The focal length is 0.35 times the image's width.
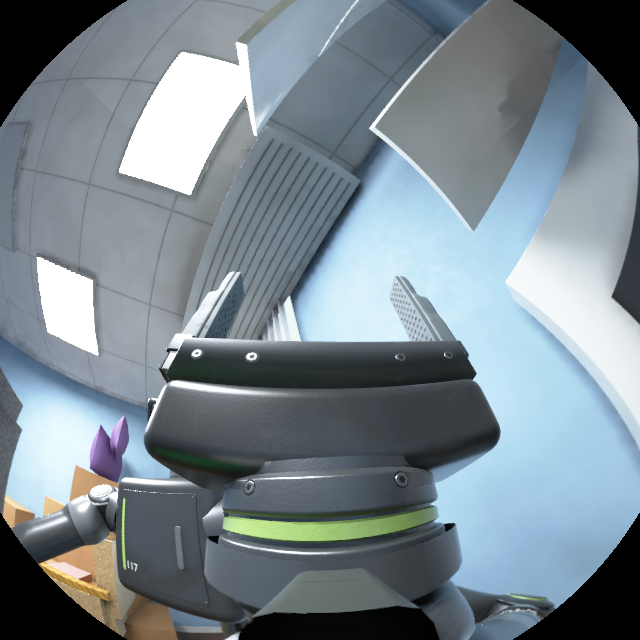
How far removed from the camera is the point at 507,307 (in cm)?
37.5

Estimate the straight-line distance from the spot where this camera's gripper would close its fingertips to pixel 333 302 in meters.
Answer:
0.863

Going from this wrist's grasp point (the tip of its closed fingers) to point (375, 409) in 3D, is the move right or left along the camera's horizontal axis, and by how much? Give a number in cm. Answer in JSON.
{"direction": "right", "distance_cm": 1.6}

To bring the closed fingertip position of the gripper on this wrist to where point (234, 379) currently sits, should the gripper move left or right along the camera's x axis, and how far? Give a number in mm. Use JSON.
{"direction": "left", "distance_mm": 25}

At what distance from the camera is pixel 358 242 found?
0.994 m

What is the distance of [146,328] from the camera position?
1581 mm

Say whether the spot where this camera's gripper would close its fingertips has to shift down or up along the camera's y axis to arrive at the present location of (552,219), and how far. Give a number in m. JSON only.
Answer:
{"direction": "up", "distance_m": 0.151}

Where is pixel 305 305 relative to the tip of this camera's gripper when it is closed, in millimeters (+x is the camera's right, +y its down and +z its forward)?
(-81, -56, 1112)

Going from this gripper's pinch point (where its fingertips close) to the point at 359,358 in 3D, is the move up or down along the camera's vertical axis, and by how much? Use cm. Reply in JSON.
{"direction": "down", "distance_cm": 3.9}

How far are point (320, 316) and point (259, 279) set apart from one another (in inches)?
21.07

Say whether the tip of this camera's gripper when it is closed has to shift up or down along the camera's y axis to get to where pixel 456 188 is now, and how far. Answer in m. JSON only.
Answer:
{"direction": "up", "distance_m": 0.215}

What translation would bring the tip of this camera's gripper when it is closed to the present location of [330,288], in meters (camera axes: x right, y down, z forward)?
(0.052, -0.127, 0.924)

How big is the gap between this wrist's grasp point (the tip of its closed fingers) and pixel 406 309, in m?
0.065

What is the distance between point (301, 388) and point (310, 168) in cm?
129.2

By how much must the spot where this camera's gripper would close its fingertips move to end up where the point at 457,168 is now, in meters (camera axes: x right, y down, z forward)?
(0.248, -0.245, 0.124)

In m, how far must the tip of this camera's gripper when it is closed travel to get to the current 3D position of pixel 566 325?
0.362

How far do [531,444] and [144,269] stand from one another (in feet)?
6.925

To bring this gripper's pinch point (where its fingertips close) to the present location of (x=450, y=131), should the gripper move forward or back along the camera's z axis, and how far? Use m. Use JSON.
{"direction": "forward", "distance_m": 0.079}

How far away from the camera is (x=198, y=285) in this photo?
1.280 metres

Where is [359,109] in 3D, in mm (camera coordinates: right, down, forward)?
(262, -1397, 1013)
